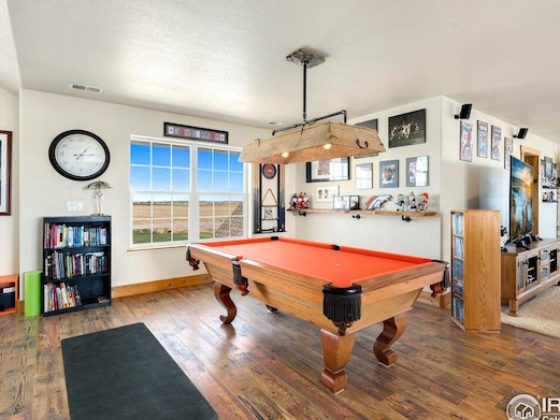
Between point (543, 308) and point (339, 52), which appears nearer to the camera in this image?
point (339, 52)

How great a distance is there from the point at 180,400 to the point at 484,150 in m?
4.93

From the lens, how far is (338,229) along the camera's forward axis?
5414 millimetres

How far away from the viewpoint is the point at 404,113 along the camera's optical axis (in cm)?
434

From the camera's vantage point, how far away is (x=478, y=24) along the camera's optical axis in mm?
2331

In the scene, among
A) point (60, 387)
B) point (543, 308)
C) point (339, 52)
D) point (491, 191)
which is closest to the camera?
point (60, 387)

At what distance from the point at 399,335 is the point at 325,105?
305 centimetres

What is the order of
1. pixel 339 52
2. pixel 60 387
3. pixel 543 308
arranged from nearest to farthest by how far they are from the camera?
pixel 60 387
pixel 339 52
pixel 543 308

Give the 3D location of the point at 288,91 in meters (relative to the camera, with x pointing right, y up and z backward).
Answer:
(0.11, 1.40, -3.90)

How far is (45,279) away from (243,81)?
3195 millimetres

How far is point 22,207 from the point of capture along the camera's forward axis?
3.97 metres

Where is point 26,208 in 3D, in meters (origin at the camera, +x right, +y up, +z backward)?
(-3.00, 0.01, -4.00)

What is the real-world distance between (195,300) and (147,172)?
1983 mm

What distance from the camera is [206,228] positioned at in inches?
209

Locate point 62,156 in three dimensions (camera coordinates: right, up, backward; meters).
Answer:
(-2.68, 0.66, -4.18)

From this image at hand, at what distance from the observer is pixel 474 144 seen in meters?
4.51

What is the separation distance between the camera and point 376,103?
4280 mm

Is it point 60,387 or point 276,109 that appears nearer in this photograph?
point 60,387

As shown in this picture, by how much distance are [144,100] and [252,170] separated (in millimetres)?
2003

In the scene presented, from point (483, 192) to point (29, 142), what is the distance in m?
5.99

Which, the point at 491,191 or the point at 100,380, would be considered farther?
the point at 491,191

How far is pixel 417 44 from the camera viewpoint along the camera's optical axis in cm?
268

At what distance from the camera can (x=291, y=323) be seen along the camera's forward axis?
3423mm
